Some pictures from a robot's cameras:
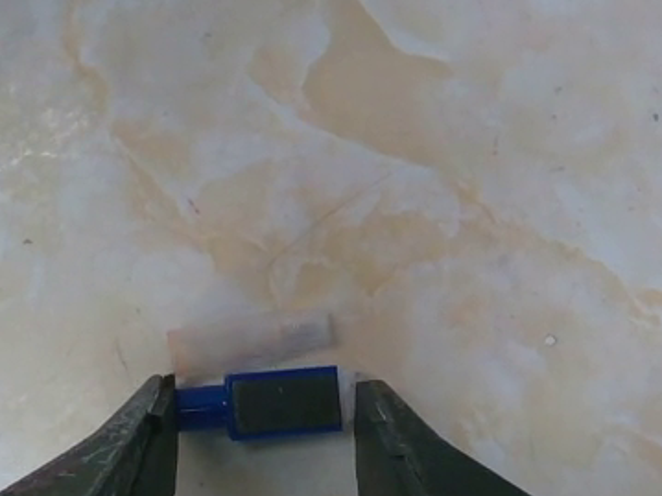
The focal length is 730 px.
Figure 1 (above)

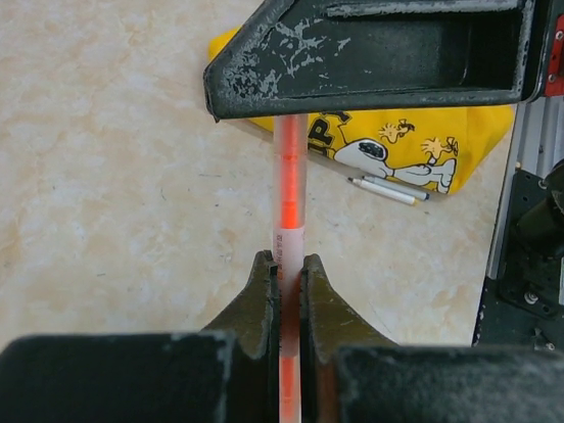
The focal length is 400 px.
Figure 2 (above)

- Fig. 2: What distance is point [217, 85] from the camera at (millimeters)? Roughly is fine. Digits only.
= 94
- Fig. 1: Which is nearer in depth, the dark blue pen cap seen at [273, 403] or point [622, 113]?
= dark blue pen cap seen at [273, 403]
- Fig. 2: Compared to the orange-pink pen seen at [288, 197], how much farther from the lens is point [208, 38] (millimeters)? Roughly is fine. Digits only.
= 442
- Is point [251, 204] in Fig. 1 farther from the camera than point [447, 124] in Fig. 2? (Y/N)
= N
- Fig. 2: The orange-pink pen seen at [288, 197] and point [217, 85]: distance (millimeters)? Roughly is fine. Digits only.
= 38
